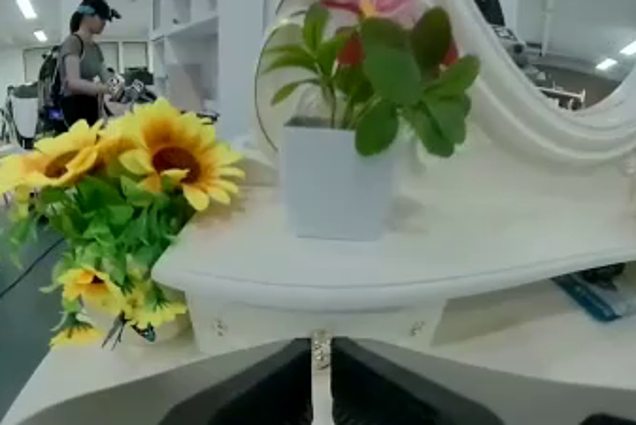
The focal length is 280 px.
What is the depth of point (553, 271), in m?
0.158
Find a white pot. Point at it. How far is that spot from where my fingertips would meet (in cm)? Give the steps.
Where the fingertips would meet: pixel (339, 335), depth ≈ 11.0 cm
White pot: pixel (340, 178), depth ≈ 15.2 cm
Ahead = object depth − fingertip depth = 15.2 − 11.0 = 4.2 cm
Right of the fingertips ≈ 0.3 cm
Down from the fingertips ≈ -6.7 cm
Straight-line distance = √(ahead² + right² + down²) = √(4.2² + 0.3² + (-6.7)²) = 7.9 cm
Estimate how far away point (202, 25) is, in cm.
132.6
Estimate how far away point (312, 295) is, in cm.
13.5
